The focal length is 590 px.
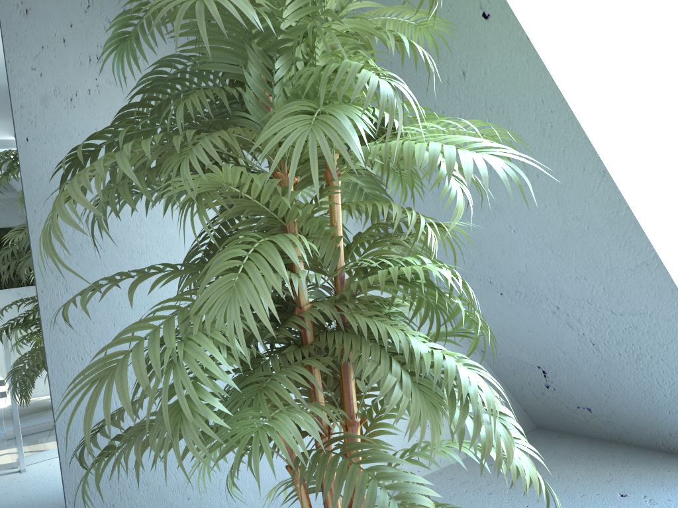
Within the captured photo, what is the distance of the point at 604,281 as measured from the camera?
2.02 m

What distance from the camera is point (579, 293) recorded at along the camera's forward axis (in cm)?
214

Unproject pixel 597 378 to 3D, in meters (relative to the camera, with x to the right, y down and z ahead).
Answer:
(1.08, 0.52, 2.44)

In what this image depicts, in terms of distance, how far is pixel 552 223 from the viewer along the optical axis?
1973 mm

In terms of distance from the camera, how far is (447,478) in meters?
2.58

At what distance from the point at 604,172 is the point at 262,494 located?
1641mm

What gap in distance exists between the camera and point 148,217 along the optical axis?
2074mm

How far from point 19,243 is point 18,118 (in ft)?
1.31

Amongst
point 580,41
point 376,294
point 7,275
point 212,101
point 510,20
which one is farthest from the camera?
point 376,294

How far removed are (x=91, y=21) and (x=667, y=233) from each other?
203 cm

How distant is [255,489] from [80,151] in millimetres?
1574

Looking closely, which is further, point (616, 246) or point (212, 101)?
point (616, 246)

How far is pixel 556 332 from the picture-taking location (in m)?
2.39

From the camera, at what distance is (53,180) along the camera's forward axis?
6.28 feet

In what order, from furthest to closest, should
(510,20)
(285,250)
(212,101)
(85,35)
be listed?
(85,35) → (510,20) → (212,101) → (285,250)

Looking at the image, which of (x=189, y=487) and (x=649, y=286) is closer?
(x=649, y=286)

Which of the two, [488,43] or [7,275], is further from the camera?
[7,275]

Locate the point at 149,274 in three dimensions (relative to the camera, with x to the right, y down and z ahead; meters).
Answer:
(-0.33, 0.04, 1.03)

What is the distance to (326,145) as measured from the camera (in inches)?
29.9

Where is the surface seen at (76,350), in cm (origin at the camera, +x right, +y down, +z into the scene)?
(-85, 32, 191)

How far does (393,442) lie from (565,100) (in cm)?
162

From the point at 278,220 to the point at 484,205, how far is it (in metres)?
1.21

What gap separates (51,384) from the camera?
1860mm
